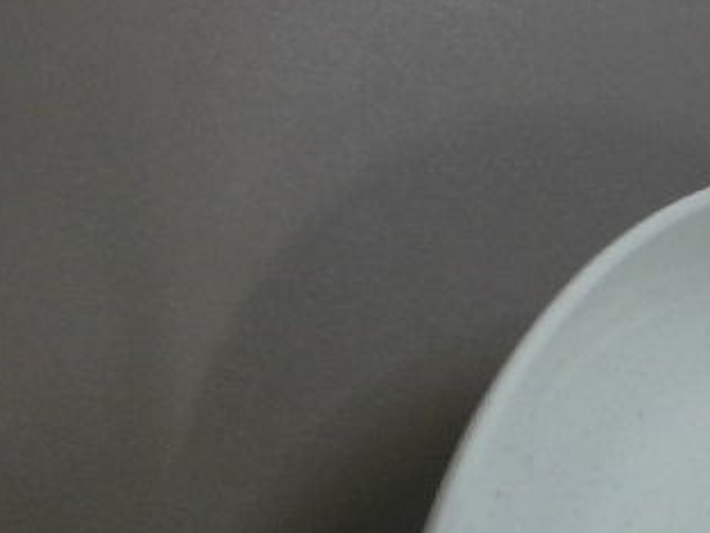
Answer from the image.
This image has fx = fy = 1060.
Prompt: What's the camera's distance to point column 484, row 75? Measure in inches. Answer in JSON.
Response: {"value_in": 8.5}

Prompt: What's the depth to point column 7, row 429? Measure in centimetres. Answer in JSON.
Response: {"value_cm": 16.6}

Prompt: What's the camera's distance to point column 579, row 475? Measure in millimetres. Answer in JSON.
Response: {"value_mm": 189}

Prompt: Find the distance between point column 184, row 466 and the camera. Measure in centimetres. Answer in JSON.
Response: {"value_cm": 17.5}

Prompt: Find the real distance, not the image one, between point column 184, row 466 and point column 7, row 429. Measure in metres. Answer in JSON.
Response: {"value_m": 0.029}

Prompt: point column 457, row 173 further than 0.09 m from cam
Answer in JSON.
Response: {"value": true}

